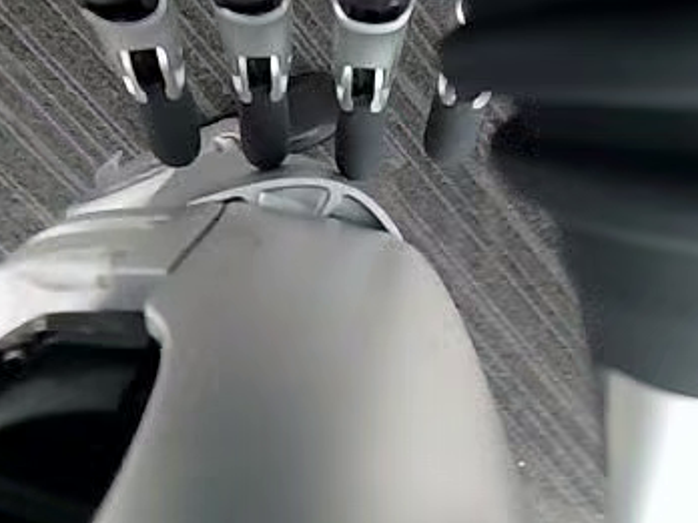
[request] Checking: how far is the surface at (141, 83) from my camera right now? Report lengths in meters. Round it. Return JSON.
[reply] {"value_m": 0.19}
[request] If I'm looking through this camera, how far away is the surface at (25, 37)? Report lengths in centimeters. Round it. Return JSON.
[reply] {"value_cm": 60}
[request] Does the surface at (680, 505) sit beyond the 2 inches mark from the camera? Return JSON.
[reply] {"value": true}
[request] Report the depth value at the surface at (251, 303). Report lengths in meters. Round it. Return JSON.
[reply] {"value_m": 0.15}
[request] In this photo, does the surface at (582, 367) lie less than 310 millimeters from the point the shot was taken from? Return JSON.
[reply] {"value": false}
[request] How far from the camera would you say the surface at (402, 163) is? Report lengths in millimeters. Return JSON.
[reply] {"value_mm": 638}
